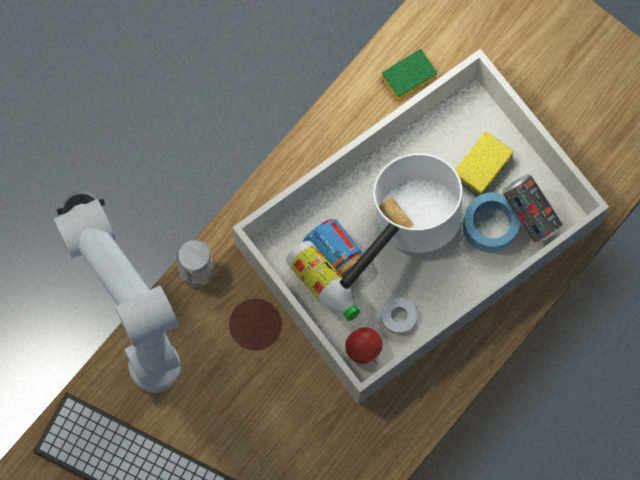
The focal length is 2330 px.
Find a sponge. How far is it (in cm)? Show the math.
Location: (409, 74)
Opposite edges: (388, 87), (429, 62)
Size in the image = sqrt((429 - 388)^2 + (87 - 62)^2) = 48 px
Real size: about 9.7 cm
Depth = focal length * real size / size in the image = 2330 * 9.7 / 48 = 470.9 cm
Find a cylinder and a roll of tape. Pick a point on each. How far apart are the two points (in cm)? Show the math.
Cylinder: pixel (395, 213), depth: about 448.9 cm
Roll of tape: pixel (482, 240), depth: about 450.2 cm
Difference in the image plane: about 17.7 cm
Depth difference = 450.2 - 448.9 = 1.3 cm
Total distance = sqrt(difference in the image plane^2 + depth difference^2) = sqrt(17.7^2 + 1.3^2) = 17.7 cm
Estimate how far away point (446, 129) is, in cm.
461.1
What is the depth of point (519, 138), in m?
4.608
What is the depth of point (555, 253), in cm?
450.1
